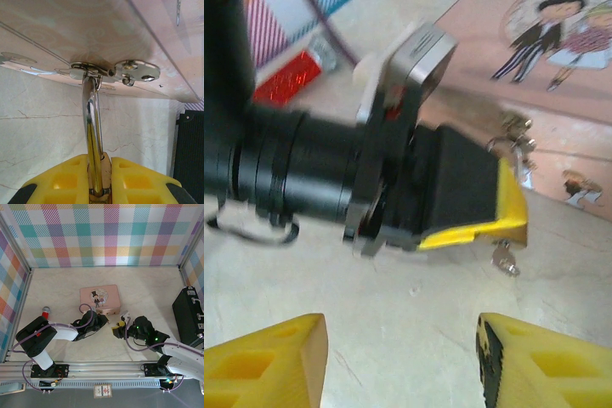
Work out which of point column 334, row 74 and point column 347, row 223 is closer to the camera. point column 347, row 223
Work out which of point column 589, row 151 and point column 295, row 138 is closer to the camera. point column 295, row 138
Please tell me the depth of point column 256, row 112 as seen from the camera. Give it in millimeters. 156 mm
